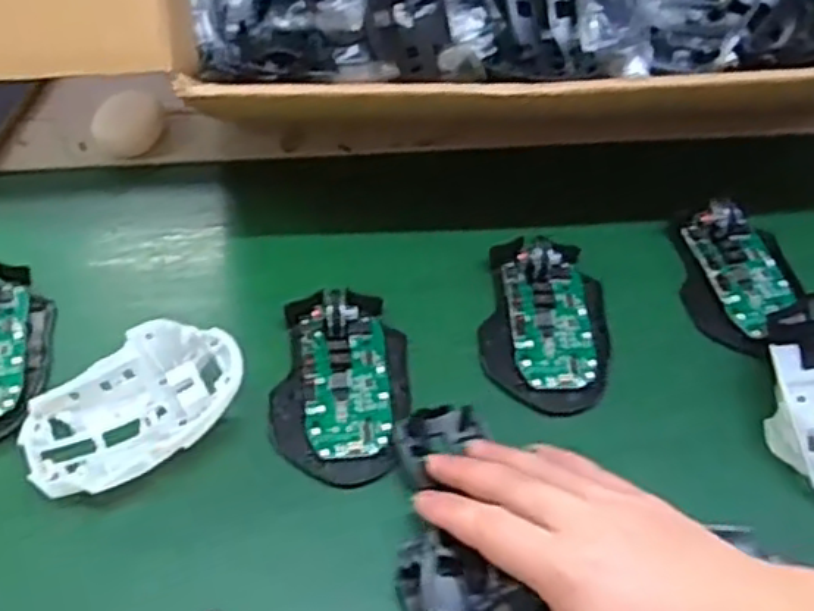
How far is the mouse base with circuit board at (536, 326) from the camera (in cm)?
50.2
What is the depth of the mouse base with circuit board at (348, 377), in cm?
47.3
